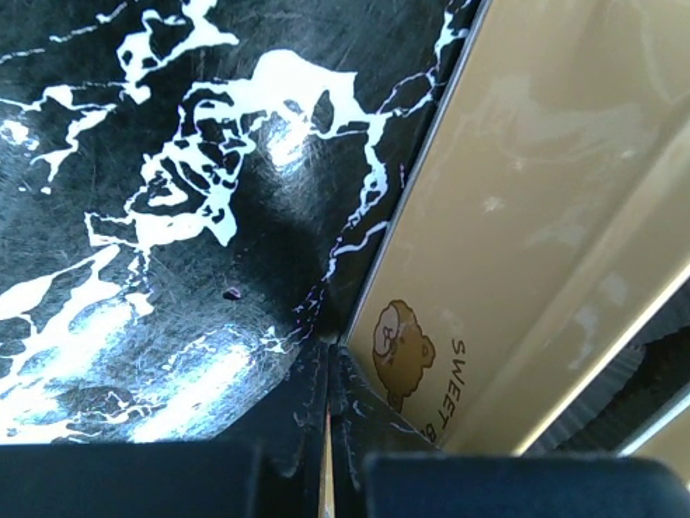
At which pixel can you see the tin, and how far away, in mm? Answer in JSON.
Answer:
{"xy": [547, 191], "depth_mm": 87}

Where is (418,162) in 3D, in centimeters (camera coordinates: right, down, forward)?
(1.5, -2.0, 11.6)

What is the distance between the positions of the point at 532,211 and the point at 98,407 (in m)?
0.12

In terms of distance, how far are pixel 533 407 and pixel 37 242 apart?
9.1 cm

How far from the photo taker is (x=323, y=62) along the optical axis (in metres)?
0.10

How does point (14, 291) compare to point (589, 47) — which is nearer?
point (589, 47)

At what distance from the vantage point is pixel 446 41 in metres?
0.10

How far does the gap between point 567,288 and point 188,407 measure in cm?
10.9

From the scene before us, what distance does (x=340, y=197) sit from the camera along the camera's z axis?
0.12 metres

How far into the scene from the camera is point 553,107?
3.42 inches

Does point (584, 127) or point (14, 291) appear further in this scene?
point (14, 291)

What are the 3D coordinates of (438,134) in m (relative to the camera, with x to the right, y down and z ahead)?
(0.018, -0.025, 0.110)

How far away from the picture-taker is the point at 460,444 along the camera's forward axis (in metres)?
0.10

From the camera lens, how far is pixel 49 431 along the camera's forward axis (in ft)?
0.45

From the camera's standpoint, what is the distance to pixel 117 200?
9.9 centimetres

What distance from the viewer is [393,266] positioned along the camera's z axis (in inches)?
4.88

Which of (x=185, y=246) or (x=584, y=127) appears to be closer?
(x=584, y=127)

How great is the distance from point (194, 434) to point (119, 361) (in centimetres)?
4.4
